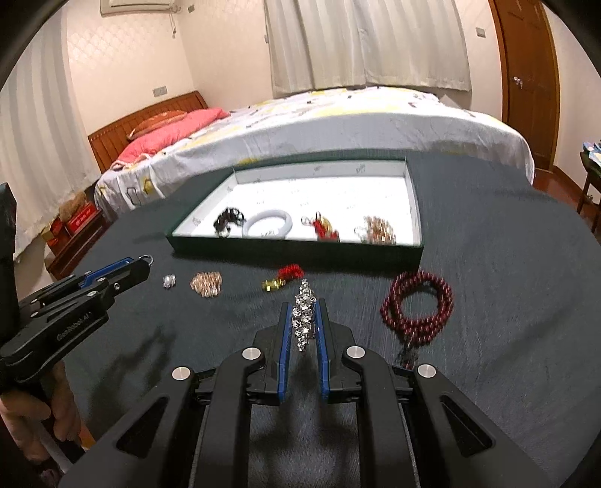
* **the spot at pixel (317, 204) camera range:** 0.32 m
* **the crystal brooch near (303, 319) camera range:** 0.12 m
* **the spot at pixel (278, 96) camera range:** 1.68 m
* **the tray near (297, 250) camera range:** 0.23 m
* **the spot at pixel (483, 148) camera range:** 0.41 m
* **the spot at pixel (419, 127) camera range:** 0.45 m
